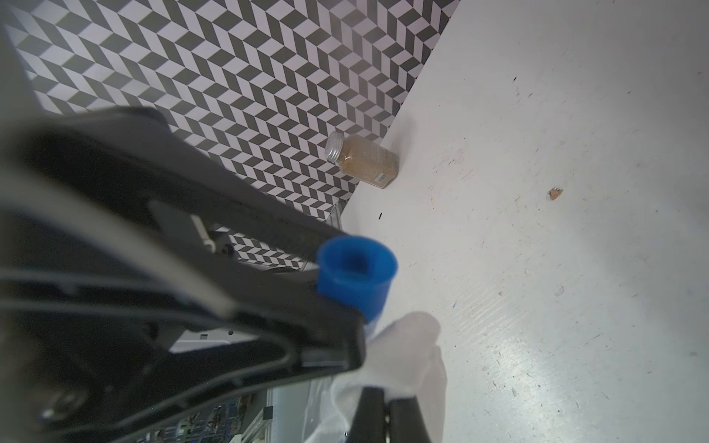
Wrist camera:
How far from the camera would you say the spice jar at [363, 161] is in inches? Around 15.2 inches
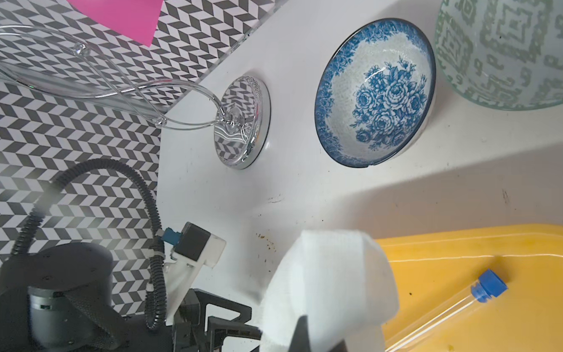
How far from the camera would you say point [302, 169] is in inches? Around 14.0 inches
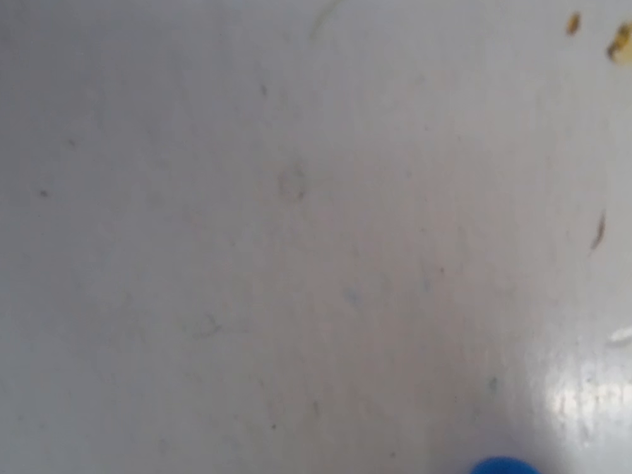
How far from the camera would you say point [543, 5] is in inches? Around 2.5 inches
